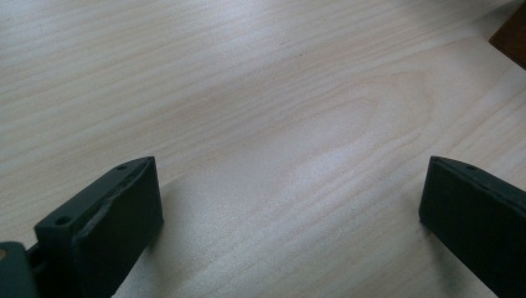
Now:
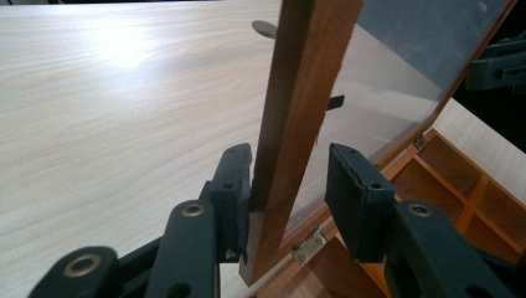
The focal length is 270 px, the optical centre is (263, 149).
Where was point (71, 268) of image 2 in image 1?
on the gripper
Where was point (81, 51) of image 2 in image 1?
out of view
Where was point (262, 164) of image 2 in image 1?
on the gripper
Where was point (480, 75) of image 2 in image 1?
moved
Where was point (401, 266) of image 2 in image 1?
on the gripper
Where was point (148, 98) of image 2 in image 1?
out of view
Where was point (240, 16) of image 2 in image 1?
out of view
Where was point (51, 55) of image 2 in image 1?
out of view
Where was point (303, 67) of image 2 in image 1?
moved
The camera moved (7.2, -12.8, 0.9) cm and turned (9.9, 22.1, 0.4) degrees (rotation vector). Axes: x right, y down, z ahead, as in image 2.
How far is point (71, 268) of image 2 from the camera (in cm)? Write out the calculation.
Same point in image 1: it moves with the camera, so can't triangulate
Depth by eye ≈ 5.2 cm
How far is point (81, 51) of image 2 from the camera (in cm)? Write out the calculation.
Same point in image 1: out of view, so can't triangulate
Depth by eye ≈ 25.9 cm
